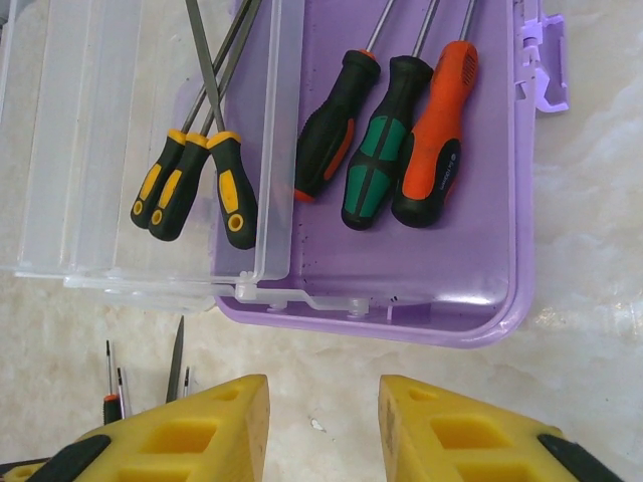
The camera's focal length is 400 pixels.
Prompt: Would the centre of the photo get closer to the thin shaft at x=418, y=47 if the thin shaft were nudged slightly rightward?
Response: No

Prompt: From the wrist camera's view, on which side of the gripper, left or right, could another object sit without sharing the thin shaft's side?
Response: Left

